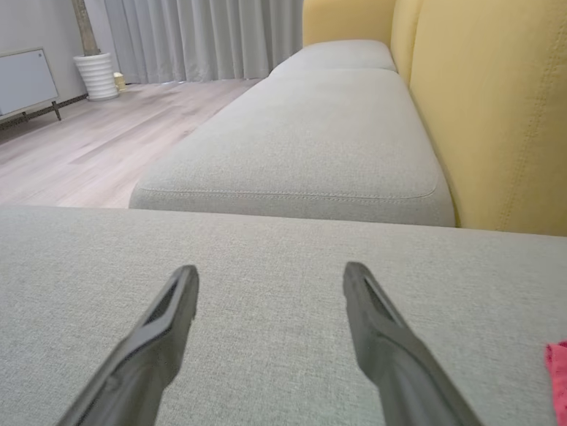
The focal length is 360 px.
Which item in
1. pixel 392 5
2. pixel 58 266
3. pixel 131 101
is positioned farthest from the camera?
pixel 131 101

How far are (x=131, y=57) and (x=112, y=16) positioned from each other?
40.8 cm

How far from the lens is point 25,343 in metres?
0.251

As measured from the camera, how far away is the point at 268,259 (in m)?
0.333

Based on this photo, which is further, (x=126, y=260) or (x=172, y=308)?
(x=126, y=260)

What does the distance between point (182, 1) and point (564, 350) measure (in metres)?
4.119

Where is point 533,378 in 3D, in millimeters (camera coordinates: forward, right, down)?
(212, 151, 99)

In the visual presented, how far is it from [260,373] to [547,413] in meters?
0.164

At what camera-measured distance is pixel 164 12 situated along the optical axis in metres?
3.638

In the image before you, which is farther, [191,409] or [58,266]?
[58,266]

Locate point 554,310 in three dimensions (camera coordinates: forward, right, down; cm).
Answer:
(26.3, 19.9, 7.2)

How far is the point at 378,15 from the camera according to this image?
2485 millimetres

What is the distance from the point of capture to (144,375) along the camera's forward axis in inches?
2.70

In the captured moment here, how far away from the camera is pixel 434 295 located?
281mm

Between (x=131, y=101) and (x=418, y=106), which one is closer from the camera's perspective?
(x=418, y=106)

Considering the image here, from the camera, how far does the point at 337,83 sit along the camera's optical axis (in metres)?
1.147

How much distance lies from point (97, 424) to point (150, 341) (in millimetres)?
21

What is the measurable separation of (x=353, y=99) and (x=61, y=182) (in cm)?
135.7

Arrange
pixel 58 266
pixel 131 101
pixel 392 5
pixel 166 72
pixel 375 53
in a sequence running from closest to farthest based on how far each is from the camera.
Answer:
pixel 58 266, pixel 375 53, pixel 392 5, pixel 131 101, pixel 166 72

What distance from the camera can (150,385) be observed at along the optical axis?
69mm

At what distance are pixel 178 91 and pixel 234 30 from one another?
831mm

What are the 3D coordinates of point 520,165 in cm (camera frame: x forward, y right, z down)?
(45.7, 29.0, -5.7)

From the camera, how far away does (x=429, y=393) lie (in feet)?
0.214
